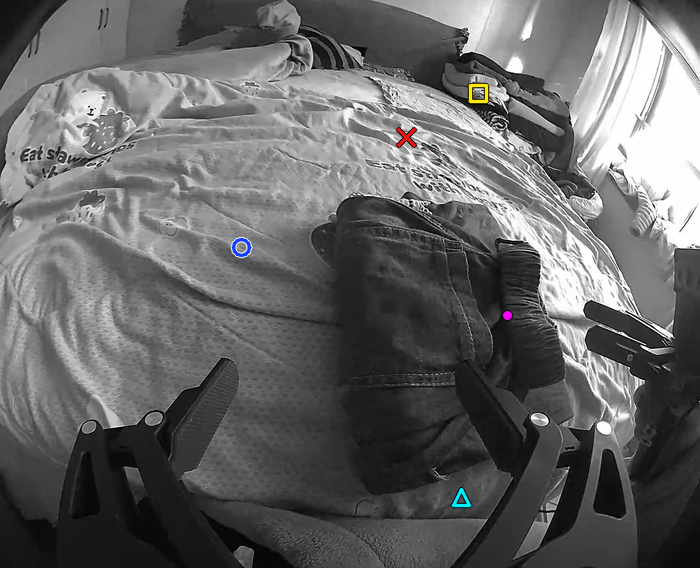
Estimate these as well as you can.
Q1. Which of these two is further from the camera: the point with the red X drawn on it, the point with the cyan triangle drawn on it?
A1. That would be the point with the red X drawn on it.

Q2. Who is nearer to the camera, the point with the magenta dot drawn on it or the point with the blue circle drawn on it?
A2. The point with the magenta dot drawn on it is closer.

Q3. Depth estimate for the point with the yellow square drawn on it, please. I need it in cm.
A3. It's about 119.9 cm away.

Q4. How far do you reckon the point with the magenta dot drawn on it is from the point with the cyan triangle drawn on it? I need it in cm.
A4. Roughly 12.9 cm in a straight line.

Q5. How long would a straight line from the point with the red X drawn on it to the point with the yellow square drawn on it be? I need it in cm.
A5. Around 142.8 cm.

